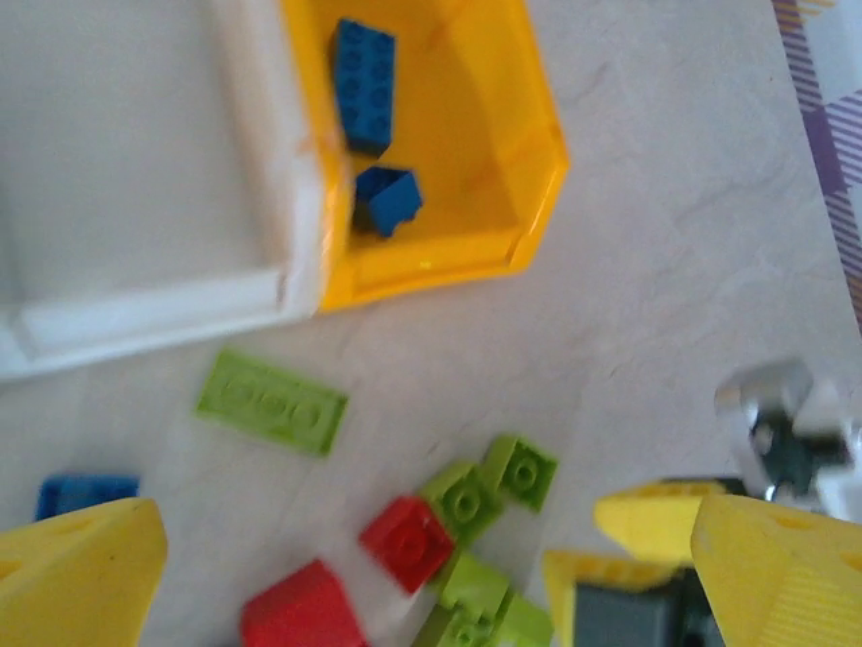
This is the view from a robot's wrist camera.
which way does the white bin located at (135, 162) need to move to get to the orange bin located at (532, 162)? left or right?

right

gripper needs to close in on the orange bin located at (532, 162) — up or down in the frame?

up

Is 4 inches of forward travel enough to carry the fingertips beyond the point where they line up with the white bin located at (135, 162)?

no

